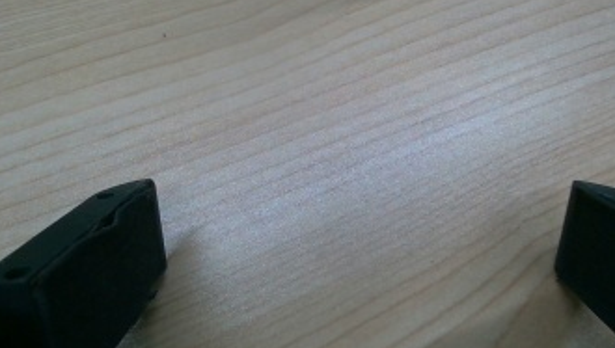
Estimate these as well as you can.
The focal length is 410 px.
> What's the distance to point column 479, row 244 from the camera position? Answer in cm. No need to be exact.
Approximately 10 cm.
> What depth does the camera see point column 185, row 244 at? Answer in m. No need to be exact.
It's 0.10 m away.
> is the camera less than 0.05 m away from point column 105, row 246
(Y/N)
N
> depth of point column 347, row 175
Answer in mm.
Roughly 108 mm from the viewpoint.
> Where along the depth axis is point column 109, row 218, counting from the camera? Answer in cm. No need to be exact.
Looks like 7 cm.
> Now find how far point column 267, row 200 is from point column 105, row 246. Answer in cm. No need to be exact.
Roughly 4 cm.
